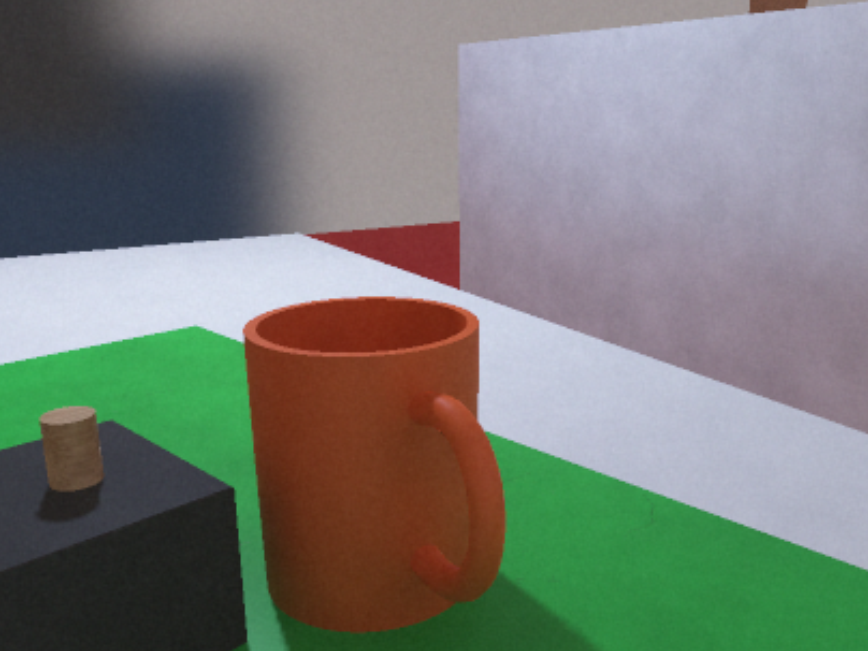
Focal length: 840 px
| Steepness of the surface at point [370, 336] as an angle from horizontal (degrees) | 89° |
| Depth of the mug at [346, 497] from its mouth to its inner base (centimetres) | 8.5 centimetres |
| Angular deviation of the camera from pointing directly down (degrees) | 75° |
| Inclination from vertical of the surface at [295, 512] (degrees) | 1° |
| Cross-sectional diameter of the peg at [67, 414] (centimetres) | 1.5 centimetres |
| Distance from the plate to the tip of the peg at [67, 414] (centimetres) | 2.0 centimetres |
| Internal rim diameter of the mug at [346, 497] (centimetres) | 6.7 centimetres |
